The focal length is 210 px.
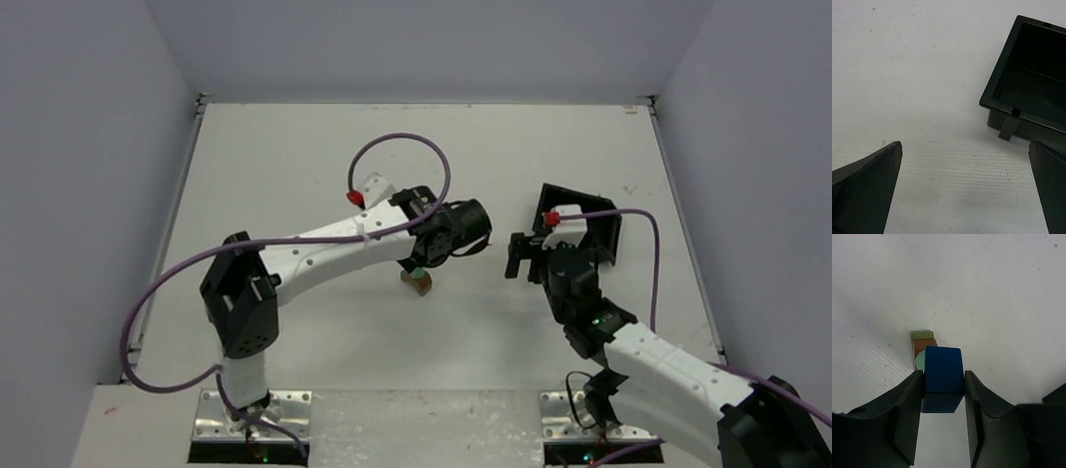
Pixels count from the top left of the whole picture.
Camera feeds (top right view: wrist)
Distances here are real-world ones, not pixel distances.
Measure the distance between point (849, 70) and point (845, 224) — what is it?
274 millimetres

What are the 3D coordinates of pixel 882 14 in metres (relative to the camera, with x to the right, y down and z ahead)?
(-0.107, -0.165, 0.351)

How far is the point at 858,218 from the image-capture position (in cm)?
9.4

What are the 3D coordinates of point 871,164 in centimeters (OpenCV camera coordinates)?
(-3.7, 2.3, 10.6)

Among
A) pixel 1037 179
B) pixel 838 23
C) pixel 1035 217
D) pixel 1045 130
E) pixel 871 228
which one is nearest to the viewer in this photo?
pixel 871 228

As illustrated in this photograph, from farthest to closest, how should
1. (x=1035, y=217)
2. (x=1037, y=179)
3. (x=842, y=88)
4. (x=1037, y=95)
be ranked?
1. (x=842, y=88)
2. (x=1037, y=95)
3. (x=1035, y=217)
4. (x=1037, y=179)

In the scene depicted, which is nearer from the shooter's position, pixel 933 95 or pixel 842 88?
pixel 933 95

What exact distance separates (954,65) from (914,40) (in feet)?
0.25

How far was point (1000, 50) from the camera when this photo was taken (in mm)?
297

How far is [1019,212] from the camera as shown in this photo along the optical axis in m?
0.22

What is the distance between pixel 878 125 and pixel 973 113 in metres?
0.12

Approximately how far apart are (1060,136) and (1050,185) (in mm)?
98

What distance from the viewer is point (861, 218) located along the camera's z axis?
0.10 meters

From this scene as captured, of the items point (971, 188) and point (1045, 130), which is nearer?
point (1045, 130)

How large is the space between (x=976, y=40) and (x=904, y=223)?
9.99 inches

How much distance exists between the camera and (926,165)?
249mm

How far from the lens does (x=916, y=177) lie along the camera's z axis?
0.24m

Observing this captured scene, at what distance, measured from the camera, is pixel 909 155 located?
0.26 m

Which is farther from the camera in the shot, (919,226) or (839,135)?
(839,135)

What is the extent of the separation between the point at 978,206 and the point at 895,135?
0.422 feet

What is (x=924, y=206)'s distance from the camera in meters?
0.23

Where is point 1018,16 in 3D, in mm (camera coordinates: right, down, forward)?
(75, -110, 225)

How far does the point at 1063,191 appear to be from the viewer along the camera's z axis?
93 millimetres
